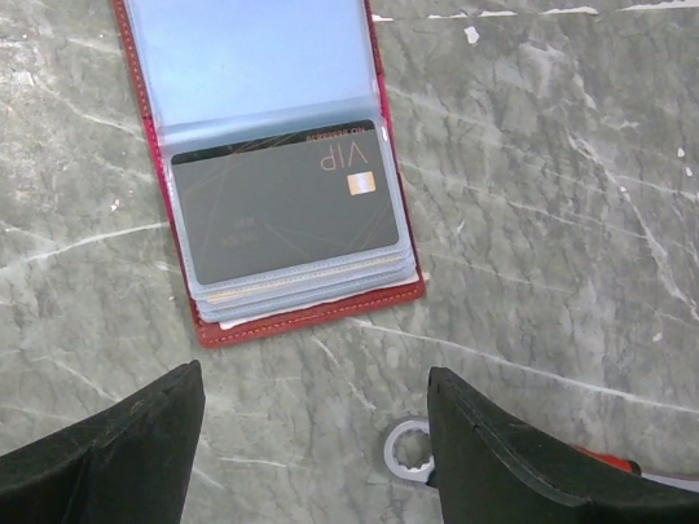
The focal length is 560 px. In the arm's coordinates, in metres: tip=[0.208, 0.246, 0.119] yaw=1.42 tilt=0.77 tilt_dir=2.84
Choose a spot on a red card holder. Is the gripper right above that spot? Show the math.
Red card holder: at (382, 298)
Where the gripper would land: (288, 324)
Error right in the picture: about 0.043 m
Error up in the picture: about 0.012 m
Picture right, in the arm's axes = (cos(yaw), sin(yaw)) = (cos(1.42), sin(1.42)) = (0.150, 0.989)
Picture up, in the arm's axes = (-sin(yaw), cos(yaw)) = (-0.989, 0.150)
Move = error right * picture right + error up * picture up = 0.043 * (0.150, 0.989) + 0.012 * (-0.989, 0.150) = (-0.005, 0.044) m
Target = tip + move = (0.208, 0.246) + (-0.005, 0.044) = (0.203, 0.290) m
Distance to move = sqrt((-0.005)^2 + 0.044^2) = 0.044 m
Lined up (within 0.02 m)? 0.044 >= 0.02, so no
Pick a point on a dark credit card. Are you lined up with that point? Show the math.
Dark credit card: at (284, 194)
Where the gripper would land: (288, 324)
Error right in the picture: about -0.002 m
Error up in the picture: about 0.055 m
Picture right, in the arm's axes = (cos(yaw), sin(yaw)) = (cos(1.42), sin(1.42)) = (0.150, 0.989)
Picture up, in the arm's axes = (-sin(yaw), cos(yaw)) = (-0.989, 0.150)
Move = error right * picture right + error up * picture up = -0.002 * (0.150, 0.989) + 0.055 * (-0.989, 0.150) = (-0.055, 0.006) m
Target = tip + move = (0.208, 0.246) + (-0.055, 0.006) = (0.153, 0.252) m
Distance to move = sqrt((-0.055)^2 + 0.006^2) = 0.055 m
Lined up (within 0.02 m)? 0.055 >= 0.02, so no
